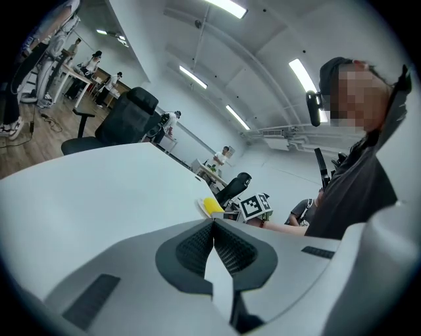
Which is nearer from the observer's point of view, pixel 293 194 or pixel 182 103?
pixel 293 194

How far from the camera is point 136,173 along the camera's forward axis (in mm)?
292

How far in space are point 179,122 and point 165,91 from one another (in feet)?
5.59

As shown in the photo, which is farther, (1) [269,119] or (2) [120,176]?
(1) [269,119]

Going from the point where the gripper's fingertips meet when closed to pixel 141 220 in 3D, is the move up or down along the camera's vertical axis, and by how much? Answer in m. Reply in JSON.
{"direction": "down", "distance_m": 0.055}

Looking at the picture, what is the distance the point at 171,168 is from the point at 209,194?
0.30m

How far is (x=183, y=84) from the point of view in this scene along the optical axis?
3.78 m

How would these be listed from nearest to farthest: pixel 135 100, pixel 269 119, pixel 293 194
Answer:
pixel 135 100
pixel 293 194
pixel 269 119

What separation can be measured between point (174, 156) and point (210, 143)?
6.193 feet

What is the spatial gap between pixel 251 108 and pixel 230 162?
2875mm

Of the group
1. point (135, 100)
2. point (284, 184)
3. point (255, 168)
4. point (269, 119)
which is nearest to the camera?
point (135, 100)

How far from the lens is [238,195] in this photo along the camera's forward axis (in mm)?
3690

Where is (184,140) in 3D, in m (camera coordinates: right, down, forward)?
(-1.333, -1.392, 4.528)

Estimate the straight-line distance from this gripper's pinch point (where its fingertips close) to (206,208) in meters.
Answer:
0.32

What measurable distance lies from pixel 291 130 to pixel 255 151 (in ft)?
6.96

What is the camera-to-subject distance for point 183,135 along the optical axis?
445.9cm

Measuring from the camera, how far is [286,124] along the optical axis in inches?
107.34

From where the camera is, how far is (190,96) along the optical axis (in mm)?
4016

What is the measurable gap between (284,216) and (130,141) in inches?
124.59

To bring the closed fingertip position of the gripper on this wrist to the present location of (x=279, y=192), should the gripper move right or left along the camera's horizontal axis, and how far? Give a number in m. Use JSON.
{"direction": "right", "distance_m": 1.895}

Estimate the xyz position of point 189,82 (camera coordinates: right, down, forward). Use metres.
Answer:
(-1.072, -3.958, 3.641)

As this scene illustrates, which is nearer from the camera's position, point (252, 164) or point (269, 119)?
point (269, 119)

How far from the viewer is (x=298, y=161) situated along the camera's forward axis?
8.063ft

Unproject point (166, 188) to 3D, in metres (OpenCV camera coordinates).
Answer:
(-0.174, 0.074, 0.354)

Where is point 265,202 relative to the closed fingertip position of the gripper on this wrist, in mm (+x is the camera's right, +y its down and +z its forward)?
(171, 60, 191)

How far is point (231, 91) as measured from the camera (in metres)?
3.14

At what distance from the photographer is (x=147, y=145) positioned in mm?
612
